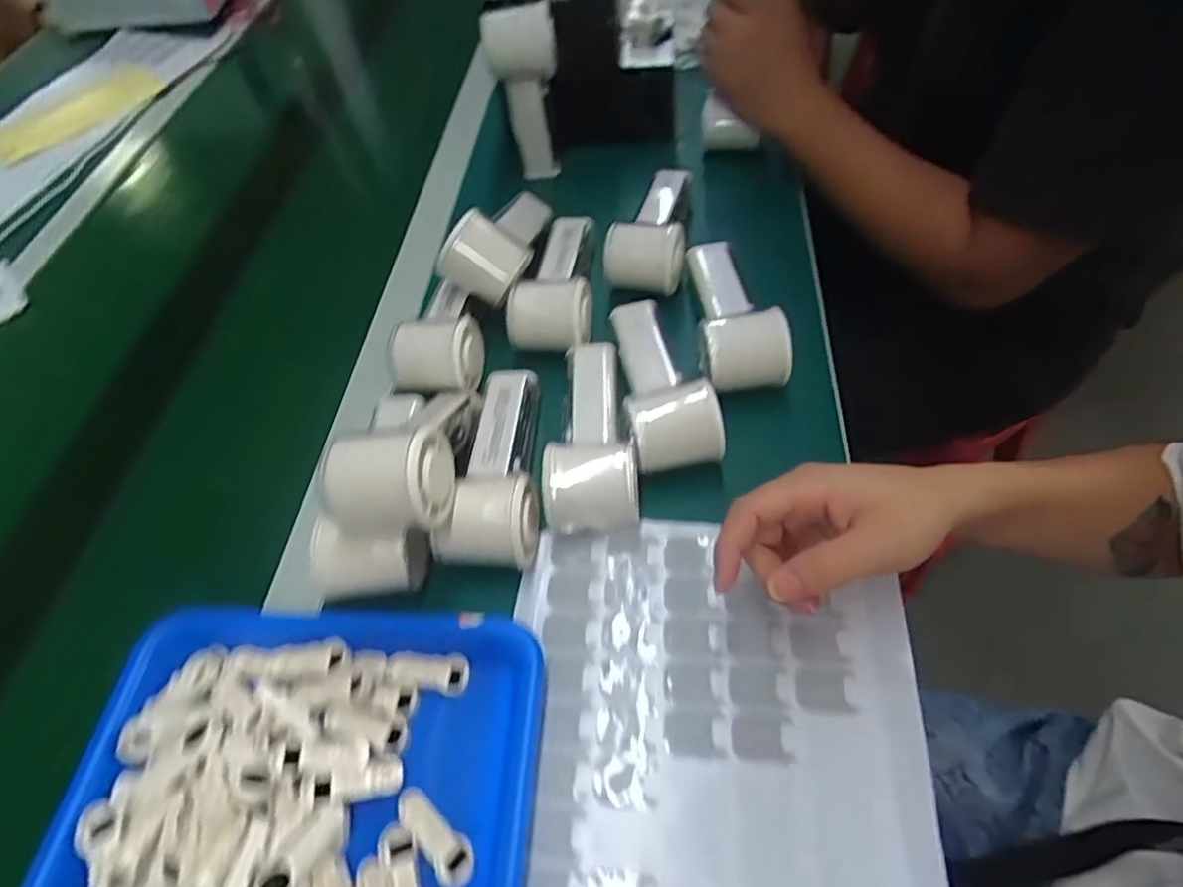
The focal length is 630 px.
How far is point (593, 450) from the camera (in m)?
0.40
